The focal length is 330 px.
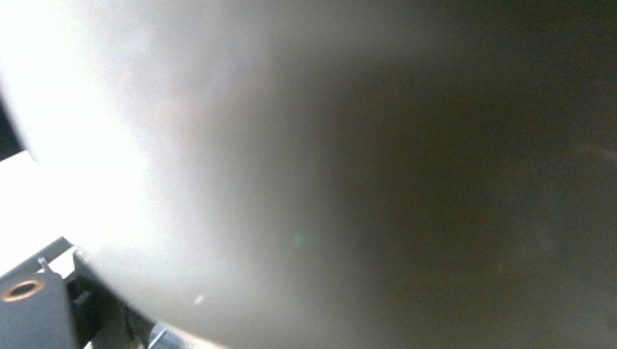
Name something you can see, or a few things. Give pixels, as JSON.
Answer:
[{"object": "cup", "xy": [325, 163]}]

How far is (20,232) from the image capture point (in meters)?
0.32

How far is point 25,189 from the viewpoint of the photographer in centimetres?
36.9

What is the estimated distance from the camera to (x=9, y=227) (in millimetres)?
321

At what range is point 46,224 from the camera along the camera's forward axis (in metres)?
0.33

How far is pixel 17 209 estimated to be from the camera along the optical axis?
0.34m

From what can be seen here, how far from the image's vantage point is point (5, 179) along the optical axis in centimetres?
38.4
